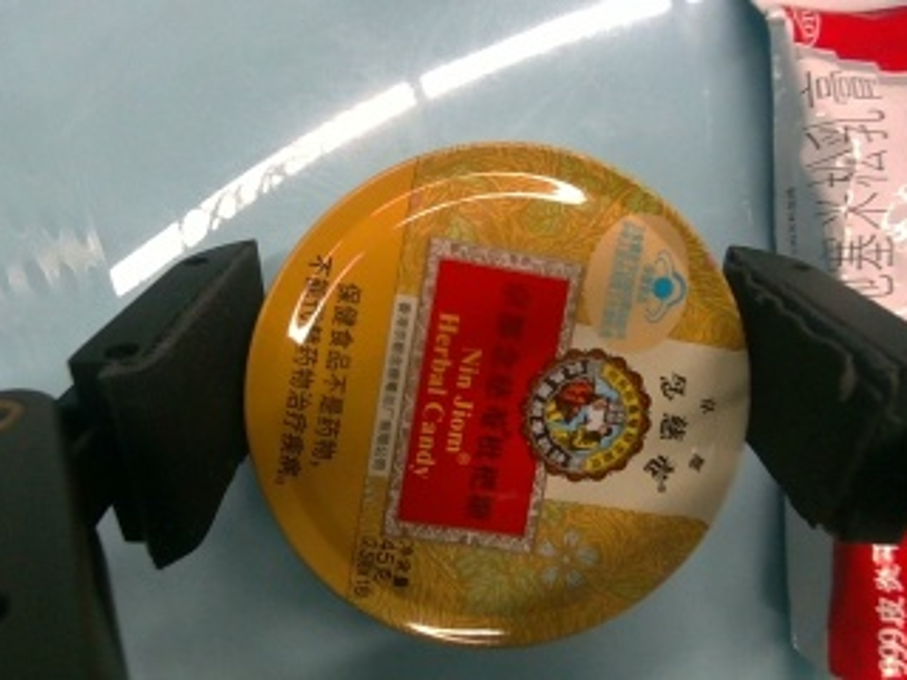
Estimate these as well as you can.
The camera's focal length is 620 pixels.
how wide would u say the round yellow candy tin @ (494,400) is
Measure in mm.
61 mm
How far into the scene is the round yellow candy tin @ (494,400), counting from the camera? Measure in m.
0.075 m
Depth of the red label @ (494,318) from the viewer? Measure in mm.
74 mm
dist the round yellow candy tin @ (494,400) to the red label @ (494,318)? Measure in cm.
1.0 cm
